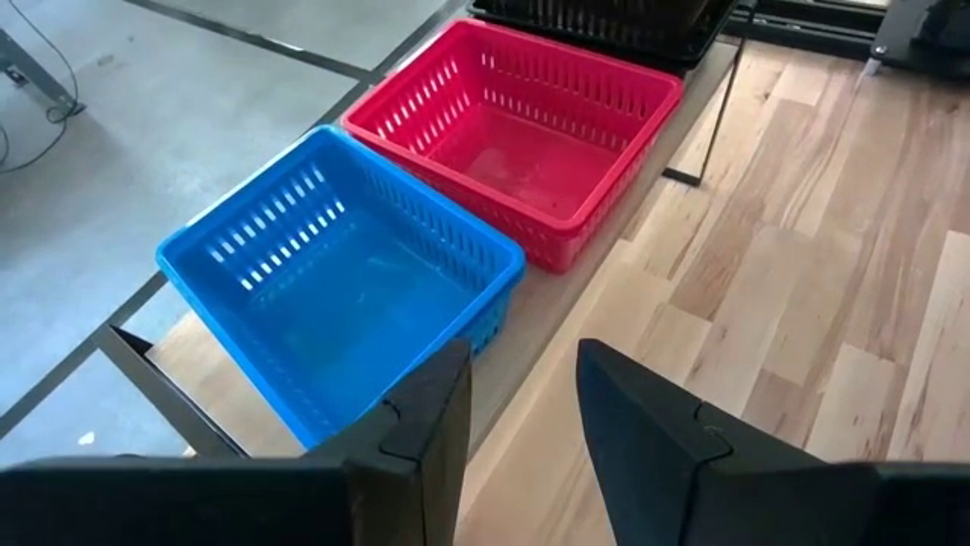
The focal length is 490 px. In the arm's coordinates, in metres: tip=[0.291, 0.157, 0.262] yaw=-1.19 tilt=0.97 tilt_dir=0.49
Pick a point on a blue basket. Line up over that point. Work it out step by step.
Blue basket: at (335, 270)
Going straight down, the gripper lands at: (570, 535)
Gap right in the image ≈ -0.123 m
Gap up in the image ≈ 0.125 m
Image right, in the arm's axes = (cos(yaw), sin(yaw)) = (cos(-1.19), sin(-1.19)) = (0.372, -0.928)
Image up, in the arm's axes = (-sin(yaw), cos(yaw)) = (0.928, 0.372)
Move = gap right · image right + gap up · image up = -0.123 · (0.372, -0.928) + 0.125 · (0.928, 0.372) = (0.070, 0.161) m
New position = tip + move = (0.291, 0.157) + (0.070, 0.161) = (0.361, 0.318) m
Distance to move = √(0.070² + 0.161²) = 0.176 m
Already lined up (within 0.02 m)? 0.176 ≥ 0.02, so no
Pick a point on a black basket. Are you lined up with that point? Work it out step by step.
Black basket: at (658, 32)
Going straight down, the gripper lands at: (570, 535)
Gap right in the image ≈ 0.082 m
Gap up in the image ≈ 0.244 m
Image right, in the arm's axes = (cos(yaw), sin(yaw)) = (cos(-1.19), sin(-1.19)) = (0.372, -0.928)
Image up, in the arm's axes = (-sin(yaw), cos(yaw)) = (0.928, 0.372)
Move = gap right · image right + gap up · image up = 0.082 · (0.372, -0.928) + 0.244 · (0.928, 0.372) = (0.257, 0.015) m
New position = tip + move = (0.291, 0.157) + (0.257, 0.015) = (0.548, 0.172) m
Distance to move = √(0.257² + 0.015²) = 0.257 m
Lined up (within 0.02 m)? 0.257 ≥ 0.02, so no
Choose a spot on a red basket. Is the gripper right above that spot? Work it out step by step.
Red basket: at (517, 119)
Going straight down, the gripper lands at: (570, 535)
Gap right in the image ≈ -0.010 m
Gap up in the image ≈ 0.242 m
Image right, in the arm's axes = (cos(yaw), sin(yaw)) = (cos(-1.19), sin(-1.19)) = (0.372, -0.928)
Image up, in the arm's axes = (-sin(yaw), cos(yaw)) = (0.928, 0.372)
Move = gap right · image right + gap up · image up = -0.010 · (0.372, -0.928) + 0.242 · (0.928, 0.372) = (0.221, 0.099) m
New position = tip + move = (0.291, 0.157) + (0.221, 0.099) = (0.512, 0.256) m
Distance to move = √(0.221² + 0.099²) = 0.242 m
Lined up (within 0.02 m)? 0.242 ≥ 0.02, so no
